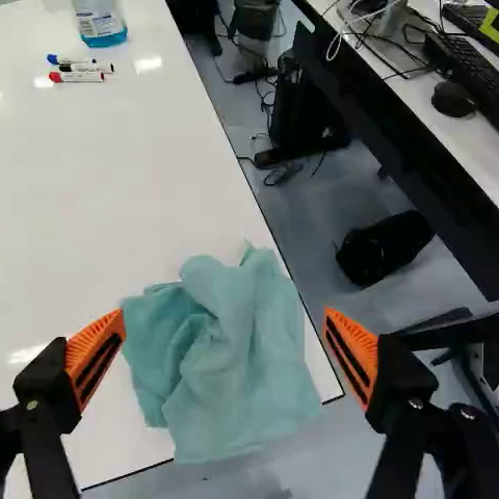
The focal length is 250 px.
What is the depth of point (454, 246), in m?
0.524
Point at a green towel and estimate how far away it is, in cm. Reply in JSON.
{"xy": [214, 343], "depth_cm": 25.4}
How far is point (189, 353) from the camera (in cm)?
26.3
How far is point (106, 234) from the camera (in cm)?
38.3
